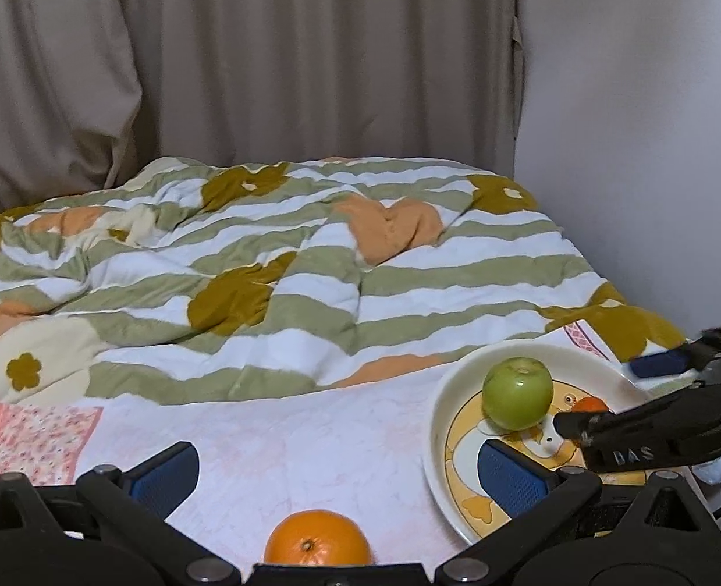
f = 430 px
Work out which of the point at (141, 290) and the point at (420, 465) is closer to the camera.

The point at (420, 465).

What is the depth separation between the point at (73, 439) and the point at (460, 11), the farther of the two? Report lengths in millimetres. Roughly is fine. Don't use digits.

Eight hundred thirteen millimetres.

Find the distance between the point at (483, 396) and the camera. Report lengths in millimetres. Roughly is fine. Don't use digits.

Two hundred ninety-five millimetres.

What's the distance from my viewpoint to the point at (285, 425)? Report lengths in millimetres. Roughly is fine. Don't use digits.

Three hundred ten millimetres.

